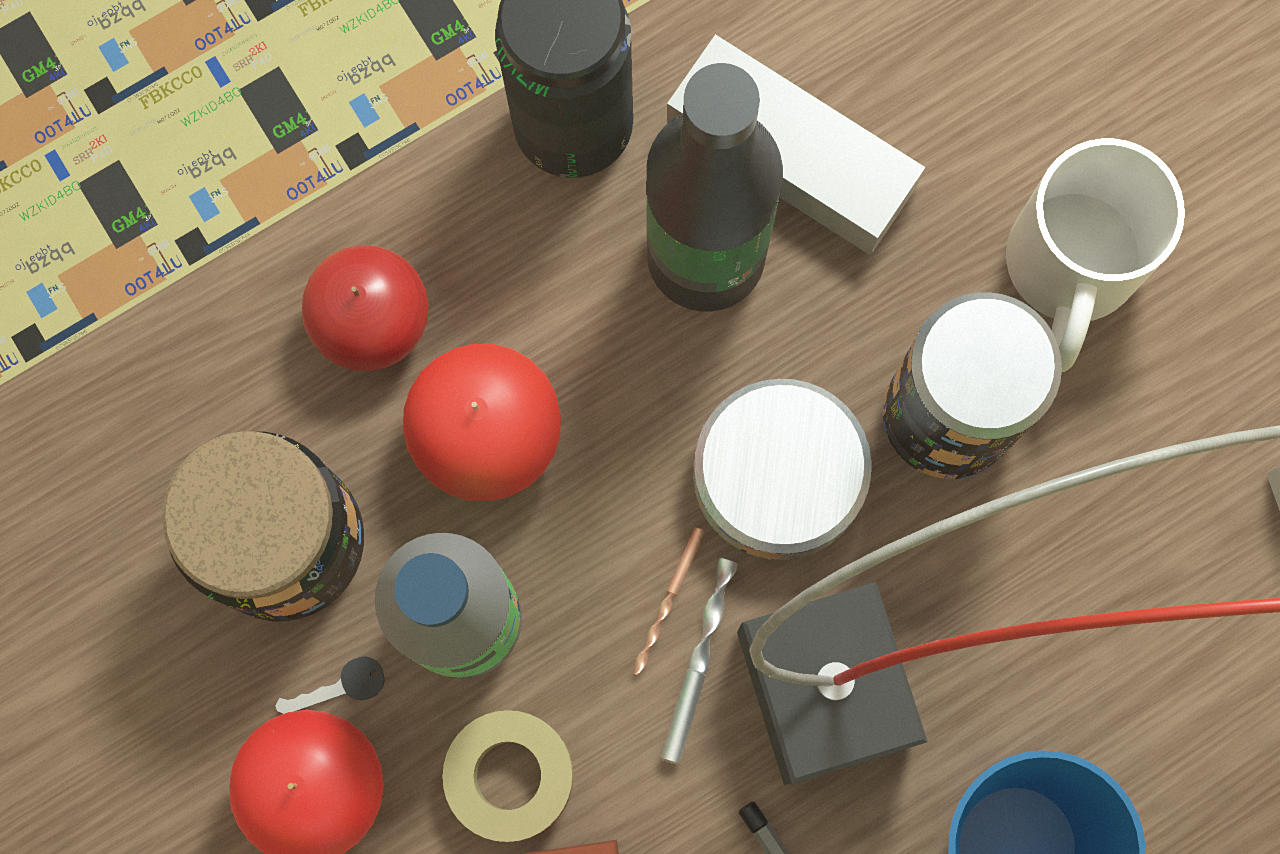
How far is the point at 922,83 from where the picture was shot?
1.043 metres

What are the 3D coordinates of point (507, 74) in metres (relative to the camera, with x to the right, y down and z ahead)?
(-0.060, -0.159, 0.919)

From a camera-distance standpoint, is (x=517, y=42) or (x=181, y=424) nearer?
(x=517, y=42)

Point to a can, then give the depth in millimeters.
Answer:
(971,385), 890 millimeters

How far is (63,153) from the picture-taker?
6.536 feet

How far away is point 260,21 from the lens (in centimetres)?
201.5

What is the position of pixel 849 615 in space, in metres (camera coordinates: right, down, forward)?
(0.096, 0.086, 0.933)

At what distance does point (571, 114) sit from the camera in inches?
36.76

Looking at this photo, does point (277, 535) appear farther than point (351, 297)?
No

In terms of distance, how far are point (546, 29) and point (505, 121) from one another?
147 mm

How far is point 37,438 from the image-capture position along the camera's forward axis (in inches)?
39.85

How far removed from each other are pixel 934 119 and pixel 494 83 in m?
1.023

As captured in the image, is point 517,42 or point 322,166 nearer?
point 517,42

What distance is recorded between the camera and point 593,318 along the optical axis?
102.1 cm

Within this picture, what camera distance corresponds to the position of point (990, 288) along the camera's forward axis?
1023 mm

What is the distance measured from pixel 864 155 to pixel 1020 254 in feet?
0.296

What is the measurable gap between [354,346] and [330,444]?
64mm

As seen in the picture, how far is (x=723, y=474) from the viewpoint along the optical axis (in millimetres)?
971
